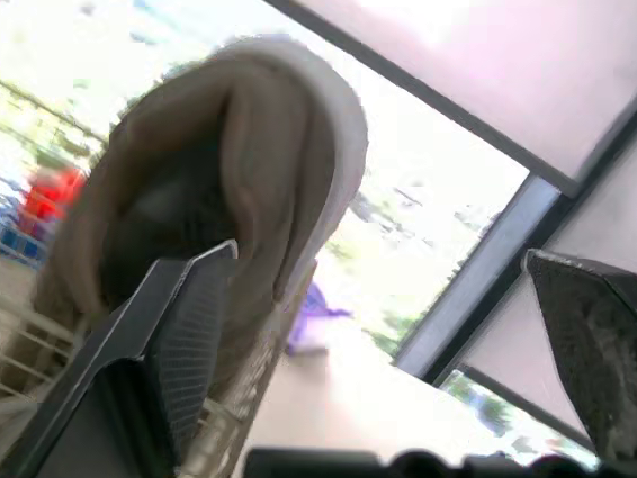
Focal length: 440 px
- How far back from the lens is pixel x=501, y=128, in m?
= 0.756
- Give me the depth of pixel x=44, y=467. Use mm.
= 58
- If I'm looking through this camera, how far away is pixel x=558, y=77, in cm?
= 72.1
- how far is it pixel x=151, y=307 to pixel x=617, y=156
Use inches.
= 34.4
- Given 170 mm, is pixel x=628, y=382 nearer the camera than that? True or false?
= true
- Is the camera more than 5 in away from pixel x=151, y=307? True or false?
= false
